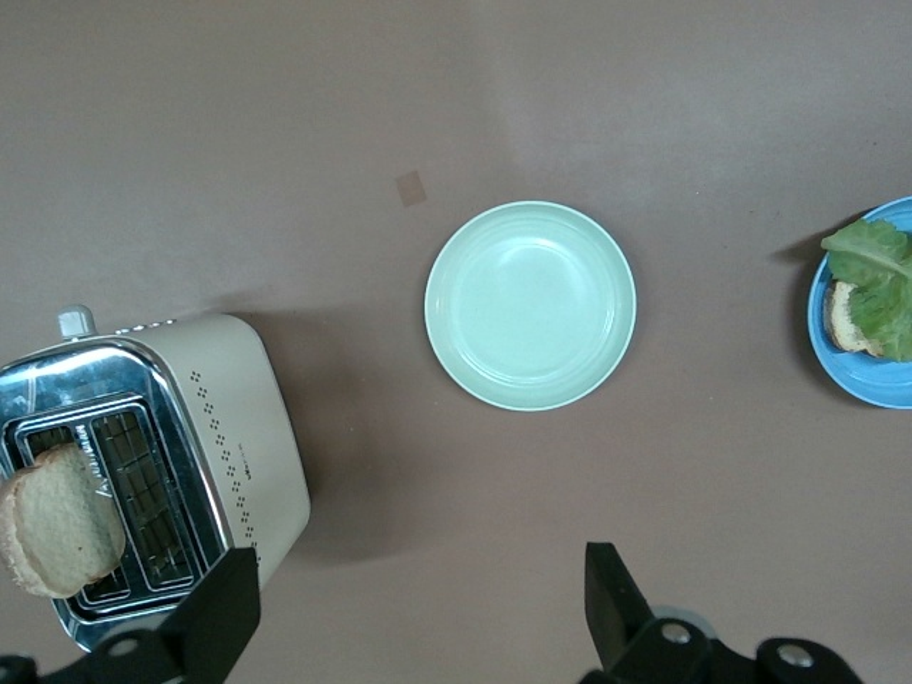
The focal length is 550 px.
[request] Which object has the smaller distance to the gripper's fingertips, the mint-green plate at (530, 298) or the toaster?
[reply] The toaster.
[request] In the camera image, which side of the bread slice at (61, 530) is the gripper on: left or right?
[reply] Right.
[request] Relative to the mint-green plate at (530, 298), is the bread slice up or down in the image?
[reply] Down.
